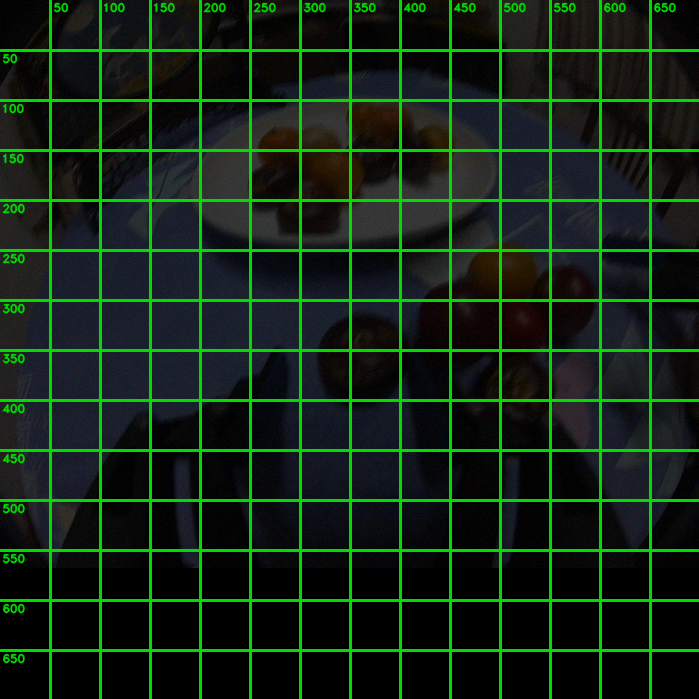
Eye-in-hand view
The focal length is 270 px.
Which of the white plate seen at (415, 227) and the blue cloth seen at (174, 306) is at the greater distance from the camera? The blue cloth.
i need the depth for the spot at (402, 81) 45.1 centimeters.
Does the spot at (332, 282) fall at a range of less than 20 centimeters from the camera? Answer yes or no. Yes.
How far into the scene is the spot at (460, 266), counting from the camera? 15.6 centimeters.
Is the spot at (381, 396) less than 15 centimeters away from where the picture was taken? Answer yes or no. Yes.
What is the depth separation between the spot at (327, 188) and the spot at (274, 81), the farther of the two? 70.5 centimeters.
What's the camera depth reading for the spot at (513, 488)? 7.8 centimeters.
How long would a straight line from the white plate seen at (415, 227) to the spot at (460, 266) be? 4.8 centimeters.
